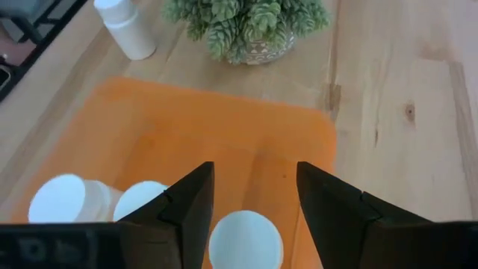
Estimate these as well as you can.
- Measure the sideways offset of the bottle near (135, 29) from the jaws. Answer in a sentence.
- Laterally, the bottle near (135, 29) lies away from the gripper tips by 123 mm left.
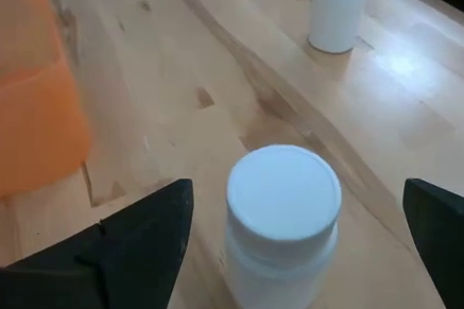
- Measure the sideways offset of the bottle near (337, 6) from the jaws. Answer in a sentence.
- Laterally, the bottle near (337, 6) lies away from the gripper tips by 35 mm right.
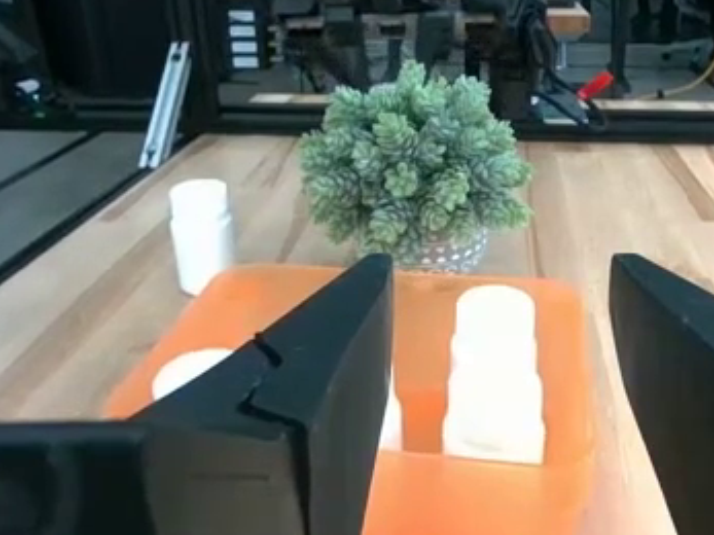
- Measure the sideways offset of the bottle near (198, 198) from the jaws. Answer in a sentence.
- Laterally, the bottle near (198, 198) lies away from the gripper tips by 176 mm left.
